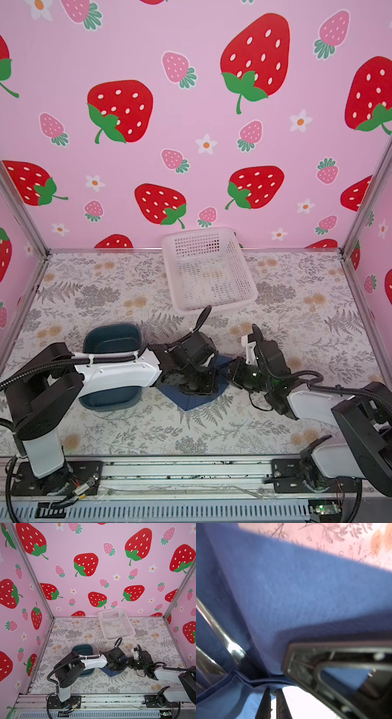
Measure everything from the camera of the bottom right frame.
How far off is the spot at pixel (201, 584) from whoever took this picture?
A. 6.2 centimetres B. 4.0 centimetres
A. 6.2 centimetres
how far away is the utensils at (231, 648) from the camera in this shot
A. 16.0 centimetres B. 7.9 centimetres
B. 7.9 centimetres
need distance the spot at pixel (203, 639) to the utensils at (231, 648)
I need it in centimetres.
2.0 centimetres
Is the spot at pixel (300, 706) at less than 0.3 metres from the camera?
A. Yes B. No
A. Yes
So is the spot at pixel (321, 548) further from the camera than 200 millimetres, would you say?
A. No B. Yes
A. No
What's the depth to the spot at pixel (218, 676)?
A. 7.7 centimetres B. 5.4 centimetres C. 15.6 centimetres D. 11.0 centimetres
A. 7.7 centimetres
